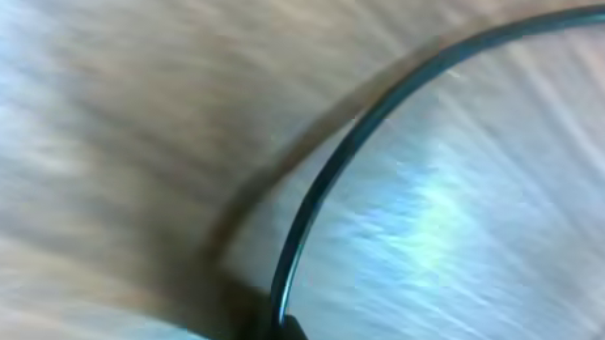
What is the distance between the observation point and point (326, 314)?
0.333 feet

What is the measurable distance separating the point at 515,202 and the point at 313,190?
5.9cm

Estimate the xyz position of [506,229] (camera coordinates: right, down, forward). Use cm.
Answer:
(5.4, 1.6, 11.6)

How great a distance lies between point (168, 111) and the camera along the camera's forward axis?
2.71 inches

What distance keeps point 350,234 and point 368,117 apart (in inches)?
1.04

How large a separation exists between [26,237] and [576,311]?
6.77 inches

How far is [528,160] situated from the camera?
108 mm

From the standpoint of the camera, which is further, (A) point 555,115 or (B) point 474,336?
(B) point 474,336

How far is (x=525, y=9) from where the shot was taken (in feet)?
0.30

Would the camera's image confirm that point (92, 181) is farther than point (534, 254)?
No

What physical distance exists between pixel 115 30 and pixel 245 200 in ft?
0.12

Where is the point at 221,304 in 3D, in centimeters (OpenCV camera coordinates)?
(-1.7, 2.9, 8.9)

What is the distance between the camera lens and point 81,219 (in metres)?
0.07

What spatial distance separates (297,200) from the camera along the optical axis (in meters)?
0.09

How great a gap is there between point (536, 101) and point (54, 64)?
9.8cm

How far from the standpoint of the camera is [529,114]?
0.333 ft

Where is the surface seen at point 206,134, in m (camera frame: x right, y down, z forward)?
(-0.017, -0.006, 0.073)

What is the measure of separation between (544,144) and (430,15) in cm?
4.9

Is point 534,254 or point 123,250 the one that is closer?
point 123,250

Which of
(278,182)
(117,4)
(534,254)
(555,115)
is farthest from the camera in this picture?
(534,254)

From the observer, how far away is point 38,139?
6.2cm

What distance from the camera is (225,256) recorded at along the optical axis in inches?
3.34

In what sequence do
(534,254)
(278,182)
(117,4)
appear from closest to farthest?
(117,4)
(278,182)
(534,254)
